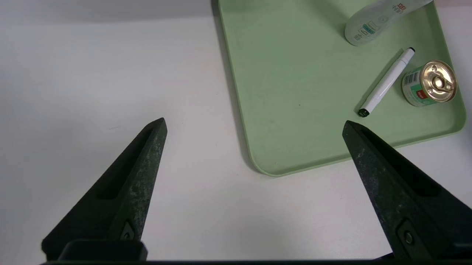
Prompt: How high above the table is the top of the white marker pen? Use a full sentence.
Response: The top of the white marker pen is 1.8 centimeters above the table.

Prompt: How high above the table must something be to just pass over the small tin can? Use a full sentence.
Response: Measured up from the table, the highest point of the small tin can is at 3.8 centimeters.

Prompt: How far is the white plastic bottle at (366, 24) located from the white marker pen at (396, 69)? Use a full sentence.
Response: The distance of the white plastic bottle at (366, 24) from the white marker pen at (396, 69) is about 9.1 centimeters.

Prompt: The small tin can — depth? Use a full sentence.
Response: The camera sees the small tin can at a depth of 34.6 centimeters.

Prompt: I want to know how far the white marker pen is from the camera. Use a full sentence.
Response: In camera coordinates, the white marker pen has a depth of 35.9 centimeters.

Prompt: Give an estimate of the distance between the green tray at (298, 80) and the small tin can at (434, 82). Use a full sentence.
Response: Going straight from the green tray at (298, 80) to the small tin can at (434, 82) covers 20.6 centimeters.

